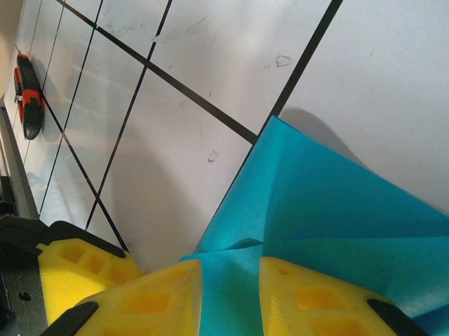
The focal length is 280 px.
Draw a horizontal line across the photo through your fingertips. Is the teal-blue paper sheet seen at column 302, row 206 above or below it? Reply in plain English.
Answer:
The teal-blue paper sheet seen at column 302, row 206 appears above the fingertips in the photo.
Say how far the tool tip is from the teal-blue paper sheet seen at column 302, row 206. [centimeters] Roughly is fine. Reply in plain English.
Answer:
Straight-line range from the fingertips to the teal-blue paper sheet seen at column 302, row 206: 3cm.
